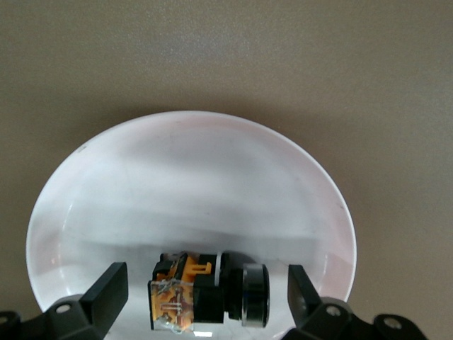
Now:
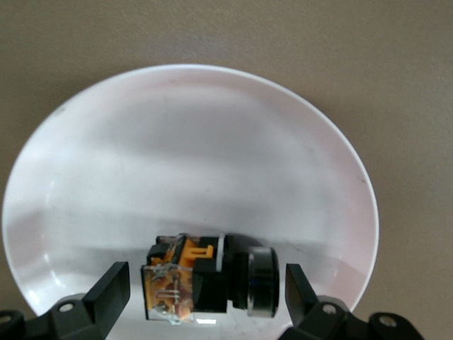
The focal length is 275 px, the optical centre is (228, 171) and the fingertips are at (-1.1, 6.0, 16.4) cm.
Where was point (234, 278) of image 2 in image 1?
[230, 292]
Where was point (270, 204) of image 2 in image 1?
[262, 226]
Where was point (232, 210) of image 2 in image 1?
[228, 230]
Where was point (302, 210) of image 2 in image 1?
[290, 230]
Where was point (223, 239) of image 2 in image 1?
[220, 257]
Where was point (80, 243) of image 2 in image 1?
[91, 252]
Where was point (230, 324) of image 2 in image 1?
[226, 334]
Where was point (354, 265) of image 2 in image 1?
[336, 279]
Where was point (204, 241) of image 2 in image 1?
[203, 259]
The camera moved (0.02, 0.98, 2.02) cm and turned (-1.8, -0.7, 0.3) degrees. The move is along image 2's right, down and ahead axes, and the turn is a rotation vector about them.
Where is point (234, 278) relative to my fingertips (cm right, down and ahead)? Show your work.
In image 1: (230, 292)
Lens distortion: small
With the camera's turn undone = (230, 292) rotated by (1.8, 0.7, -0.3) degrees = (234, 282)
Parallax in y = 282 - 278 = 4 px, too small to triangulate
Estimated depth ≈ 13.0 cm
Right of the camera = (x - centre x) * depth / focal length = (234 - 228) * 13.0 / 275 = 0.3 cm
Down from the camera = (y - centre y) * depth / focal length = (278 - 171) * 13.0 / 275 = 5.1 cm
Offset = (right, down, depth) - fingertips = (0.3, 5.1, 13.0) - (-1.1, 6.0, 16.4) = (1.4, -0.9, -3.4) cm
Between the fingers? maybe
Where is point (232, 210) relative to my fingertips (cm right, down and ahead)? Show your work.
In image 1: (228, 230)
Lens distortion: small
With the camera's turn undone = (228, 230) rotated by (1.8, 0.7, -0.3) degrees = (232, 221)
Parallax in y = 221 - 210 = 11 px
Pixels from centre = 221 - 171 = 50 px
Depth = (focal length * move down - pixels from centre * move ahead) / parallax = (275 * 0.98 - 50 * 2.02) / 11 = (269.5 - 101) / 11 = 168.5 / 11 = 15.3 cm
Right of the camera = (x - centre x) * depth / focal length = (232 - 228) * 15.3 / 275 = 0.2 cm
Down from the camera = (y - centre y) * depth / focal length = (210 - 171) * 15.3 / 275 = 2.2 cm
Offset = (right, down, depth) - fingertips = (0.2, 2.2, 15.3) - (-1.1, 6.0, 16.4) = (1.3, -3.8, -1.1) cm
Between the fingers? no
